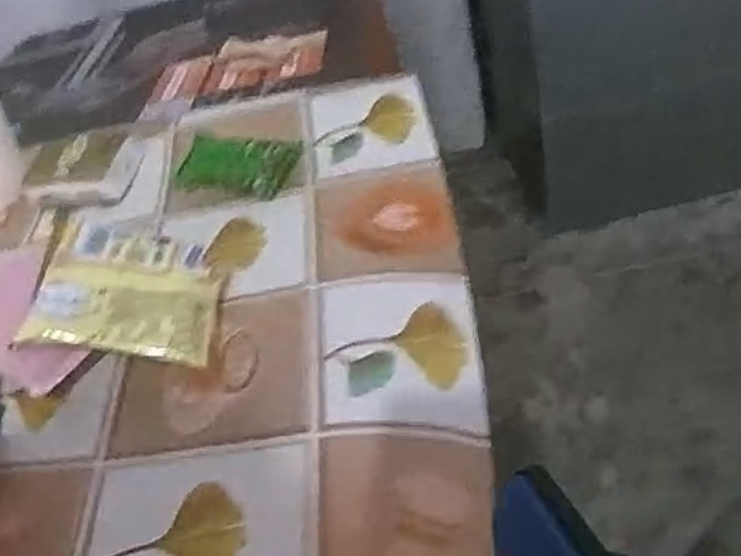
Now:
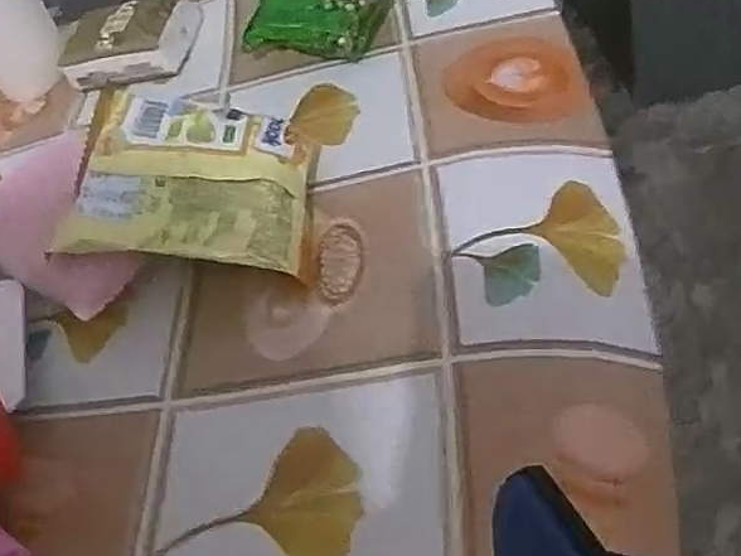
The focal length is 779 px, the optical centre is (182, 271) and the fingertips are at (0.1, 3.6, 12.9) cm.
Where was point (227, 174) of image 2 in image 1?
[156, 288]
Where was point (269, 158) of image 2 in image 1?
[188, 277]
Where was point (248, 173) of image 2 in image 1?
[173, 288]
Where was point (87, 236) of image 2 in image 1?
[42, 331]
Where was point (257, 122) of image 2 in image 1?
[182, 249]
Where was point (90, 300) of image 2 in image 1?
[41, 382]
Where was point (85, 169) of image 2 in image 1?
[42, 278]
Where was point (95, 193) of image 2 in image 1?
[49, 297]
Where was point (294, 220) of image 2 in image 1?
[205, 326]
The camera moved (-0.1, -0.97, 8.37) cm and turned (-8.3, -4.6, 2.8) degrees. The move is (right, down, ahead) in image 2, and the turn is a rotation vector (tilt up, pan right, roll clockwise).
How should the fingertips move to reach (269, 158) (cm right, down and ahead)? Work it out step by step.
Match in image 1: (188, 277)
Lens distortion: small
With the camera's turn undone = (188, 277) rotated by (8.3, 4.6, -2.8) degrees = (249, 161)
Shift in x = 249 − 269 = -20 px
Pixels from centre = 249 − 182 = 67 px
Depth = (focal length × move right − pixels from centre × move ahead) / shift = (779 × (-0.1) − 67 × 8.37) / (-20) = (-77.9 − 560.79) / (-20) = -638.69 / (-20) = 31.9 cm
Right of the camera = (x − centre x) × depth / focal length = (269 − 182) × 31.9 / 779 = 3.6 cm
Down from the camera = (y − centre y) × depth / focal length = (158 − 271) × 31.9 / 779 = -4.6 cm
From the fingertips = (right, down, depth) − fingertips = (3.6, -4.6, 31.9) − (0.1, 3.6, 12.9) = (3.5, -8.2, 19.0) cm
Is that point where the fingertips would close? no
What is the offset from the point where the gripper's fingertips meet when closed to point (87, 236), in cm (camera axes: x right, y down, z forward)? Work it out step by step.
Match in image 1: (42, 331)
Lens distortion: too large to triangulate
Depth ≈ 30.0 cm
Right of the camera = (x − centre x) × depth / focal length = (87 − 182) × 30.0 / 779 = -3.7 cm
Down from the camera = (y − centre y) × depth / focal length = (236 − 271) × 30.0 / 779 = -1.3 cm
From the fingertips = (right, down, depth) − fingertips = (-3.7, -1.3, 30.0) − (0.1, 3.6, 12.9) = (-3.8, -4.9, 17.1) cm
Is that point where the fingertips would close? no
